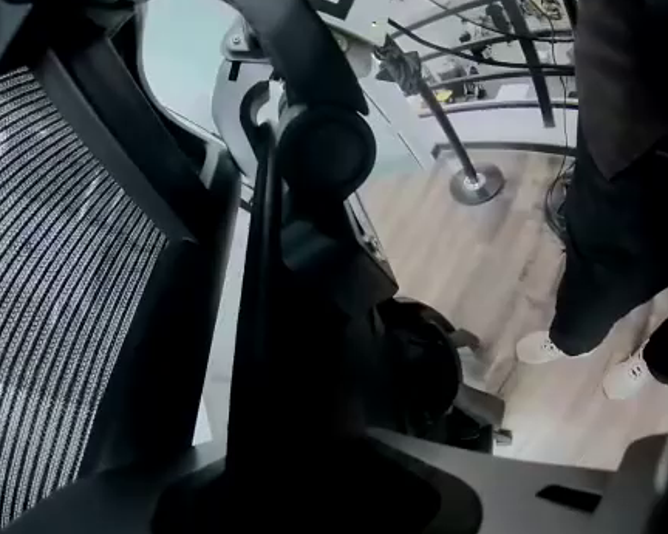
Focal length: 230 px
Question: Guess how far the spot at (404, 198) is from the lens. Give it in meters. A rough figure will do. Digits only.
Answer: 1.5

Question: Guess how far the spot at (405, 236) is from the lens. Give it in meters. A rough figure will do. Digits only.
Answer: 1.3

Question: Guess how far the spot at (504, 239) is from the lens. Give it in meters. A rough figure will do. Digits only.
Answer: 0.9

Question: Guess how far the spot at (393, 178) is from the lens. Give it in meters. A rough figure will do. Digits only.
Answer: 1.6

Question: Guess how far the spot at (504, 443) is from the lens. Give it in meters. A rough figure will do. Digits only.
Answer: 0.6

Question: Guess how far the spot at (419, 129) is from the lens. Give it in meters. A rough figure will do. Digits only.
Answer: 1.3

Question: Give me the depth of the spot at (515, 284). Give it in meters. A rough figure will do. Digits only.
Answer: 0.8

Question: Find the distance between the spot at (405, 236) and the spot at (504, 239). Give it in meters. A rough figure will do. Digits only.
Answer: 0.5

